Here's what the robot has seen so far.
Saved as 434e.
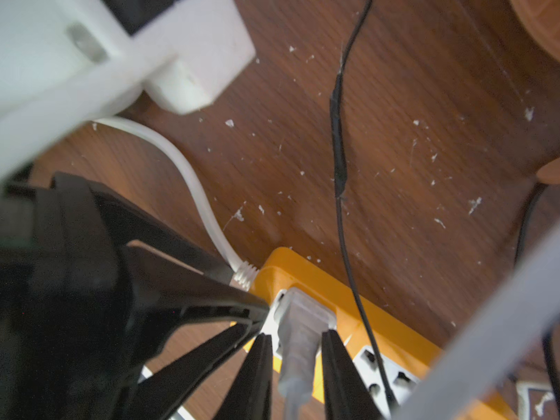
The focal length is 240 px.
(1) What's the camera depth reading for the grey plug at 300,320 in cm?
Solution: 10.2 cm
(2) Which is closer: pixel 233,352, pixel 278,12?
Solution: Pixel 233,352
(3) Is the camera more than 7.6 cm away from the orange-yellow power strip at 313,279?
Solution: Yep
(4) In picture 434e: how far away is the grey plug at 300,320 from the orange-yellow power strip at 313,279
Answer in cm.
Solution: 2.6 cm
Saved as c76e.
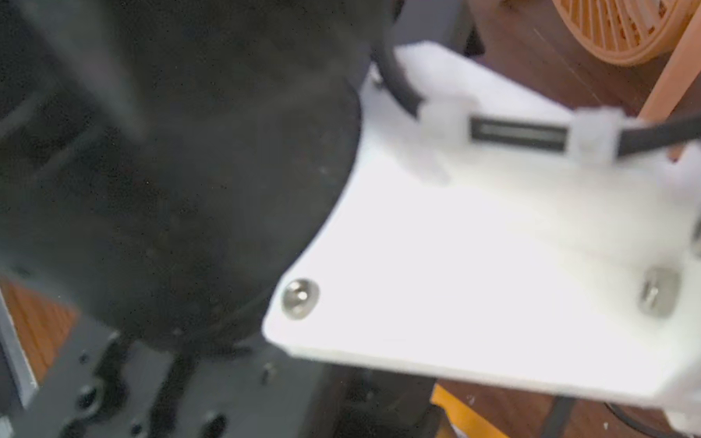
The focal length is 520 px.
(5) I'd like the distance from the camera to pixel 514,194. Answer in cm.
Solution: 7.3 cm
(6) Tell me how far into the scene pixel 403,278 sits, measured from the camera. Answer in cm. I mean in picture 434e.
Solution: 13.7 cm
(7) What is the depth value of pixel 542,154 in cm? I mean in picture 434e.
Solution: 11.8 cm
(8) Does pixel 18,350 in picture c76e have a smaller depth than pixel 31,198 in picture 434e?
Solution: Nope
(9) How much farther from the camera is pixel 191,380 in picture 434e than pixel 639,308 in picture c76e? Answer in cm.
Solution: 3.0 cm
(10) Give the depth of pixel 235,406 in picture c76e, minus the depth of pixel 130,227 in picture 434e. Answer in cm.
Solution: -2.1 cm
